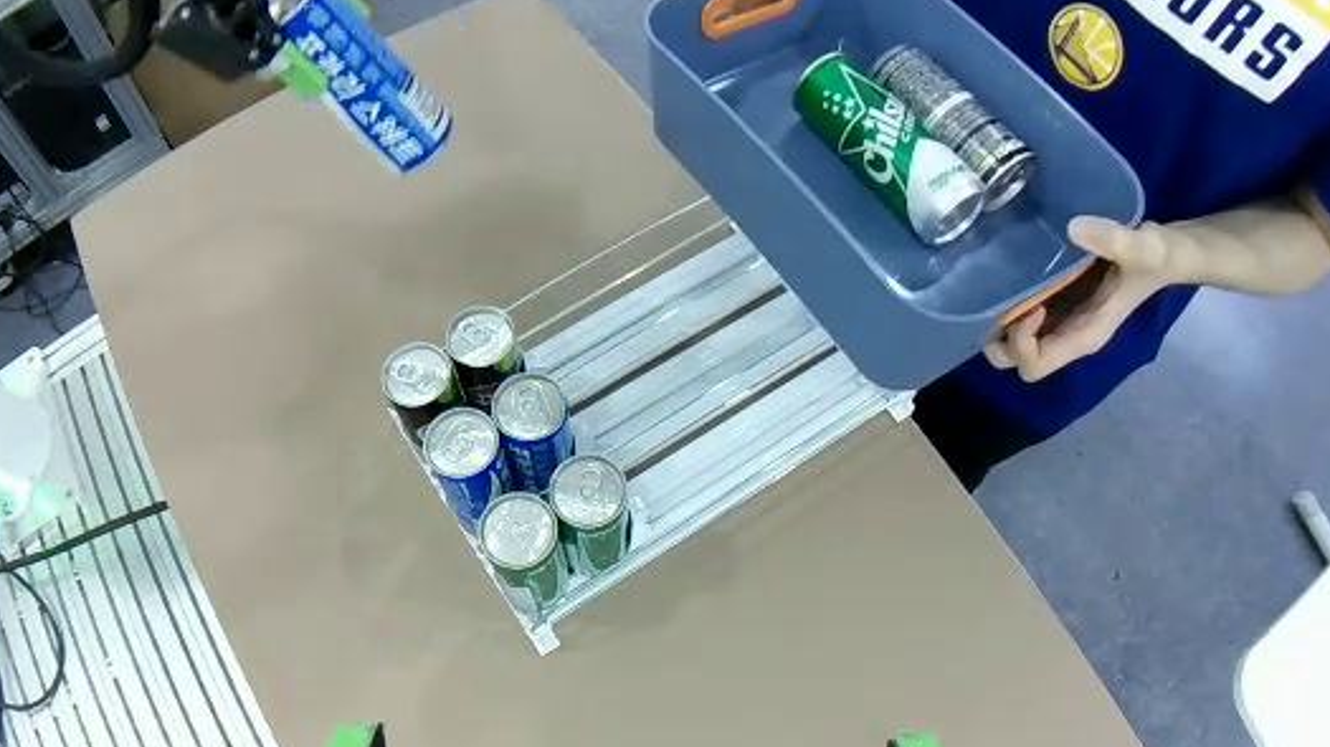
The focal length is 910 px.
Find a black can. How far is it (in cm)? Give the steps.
Position in the image: (421, 381)
Edge pixels: (393, 409), (447, 359)
Span in pixels = sqrt((447 - 393)**2 + (409 - 359)**2) = 74 px
Real span ~ 5.3 cm
Depth = focal length * real span / span in pixels = 910 * 5.3 / 74 = 65.2 cm
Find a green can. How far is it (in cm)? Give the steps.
Position in the image: (515, 527)
Edge pixels: (489, 559), (556, 546)
Span in pixels = sqrt((556 - 489)**2 + (559 - 546)**2) = 68 px
Real span ~ 4.4 cm
Depth = focal length * real span / span in pixels = 910 * 4.4 / 68 = 58.9 cm
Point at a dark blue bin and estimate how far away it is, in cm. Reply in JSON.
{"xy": [910, 310], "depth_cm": 42.7}
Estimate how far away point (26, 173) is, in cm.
164.6
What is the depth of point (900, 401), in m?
0.753
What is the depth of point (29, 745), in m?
0.803
